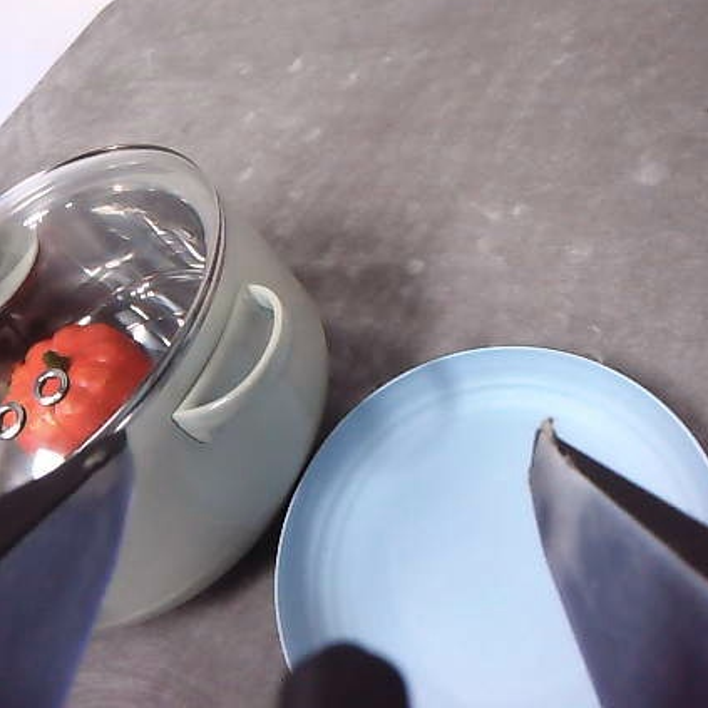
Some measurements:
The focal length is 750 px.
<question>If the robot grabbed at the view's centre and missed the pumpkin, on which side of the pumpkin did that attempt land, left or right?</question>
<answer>Right.</answer>
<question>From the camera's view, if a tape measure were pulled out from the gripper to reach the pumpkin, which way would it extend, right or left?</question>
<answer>Left.</answer>
